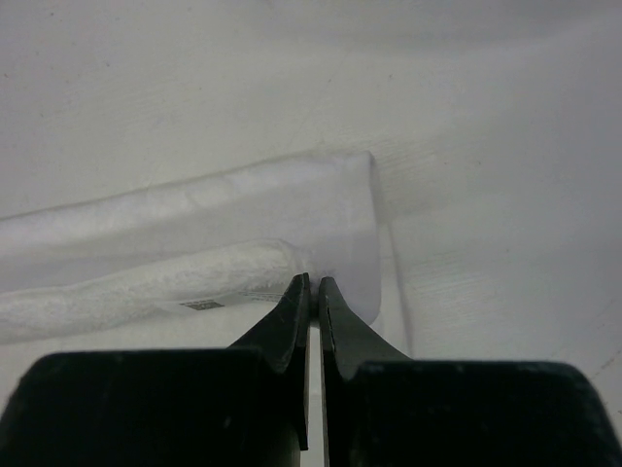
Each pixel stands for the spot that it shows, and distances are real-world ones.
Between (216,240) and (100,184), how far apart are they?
4.81 inches

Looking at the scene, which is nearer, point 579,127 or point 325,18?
point 579,127

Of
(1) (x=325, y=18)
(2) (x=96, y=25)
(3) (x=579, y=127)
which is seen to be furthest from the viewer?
(2) (x=96, y=25)

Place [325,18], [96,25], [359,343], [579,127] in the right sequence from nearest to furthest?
[359,343]
[579,127]
[325,18]
[96,25]

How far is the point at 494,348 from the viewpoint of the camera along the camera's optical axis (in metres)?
0.30

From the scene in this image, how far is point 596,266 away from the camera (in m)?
0.28

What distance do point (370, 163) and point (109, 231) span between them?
24.1 centimetres

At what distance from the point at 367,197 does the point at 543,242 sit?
138mm

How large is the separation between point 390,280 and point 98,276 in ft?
0.86

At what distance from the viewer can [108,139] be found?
34.2 cm

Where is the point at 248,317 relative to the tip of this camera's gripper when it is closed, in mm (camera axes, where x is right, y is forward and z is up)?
(-59, 178, -49)

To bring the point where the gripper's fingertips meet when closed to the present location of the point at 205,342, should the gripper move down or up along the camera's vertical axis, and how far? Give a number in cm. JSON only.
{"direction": "down", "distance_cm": 7.3}

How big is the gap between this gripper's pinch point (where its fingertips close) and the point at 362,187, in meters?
0.17

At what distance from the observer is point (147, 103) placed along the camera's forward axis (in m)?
0.33

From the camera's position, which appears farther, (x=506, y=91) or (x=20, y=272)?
(x=20, y=272)

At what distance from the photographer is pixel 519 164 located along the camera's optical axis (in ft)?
0.95

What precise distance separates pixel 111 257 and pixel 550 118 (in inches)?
15.11

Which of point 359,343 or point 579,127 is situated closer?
point 359,343

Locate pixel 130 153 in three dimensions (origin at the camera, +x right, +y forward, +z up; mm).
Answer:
(-168, 338, 77)

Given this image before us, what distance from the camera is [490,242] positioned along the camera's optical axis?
295 mm

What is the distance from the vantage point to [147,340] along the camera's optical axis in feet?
1.13

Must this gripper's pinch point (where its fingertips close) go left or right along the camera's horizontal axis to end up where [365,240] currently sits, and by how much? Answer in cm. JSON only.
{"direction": "right", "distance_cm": 3.9}

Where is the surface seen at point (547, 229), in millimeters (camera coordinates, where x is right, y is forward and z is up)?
(174, 289, 8)

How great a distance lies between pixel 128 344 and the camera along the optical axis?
1.142ft

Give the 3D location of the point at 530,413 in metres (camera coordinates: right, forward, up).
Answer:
(0.017, 0.031, -0.014)

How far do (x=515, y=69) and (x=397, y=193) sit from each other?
0.13 metres

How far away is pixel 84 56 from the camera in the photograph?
342mm
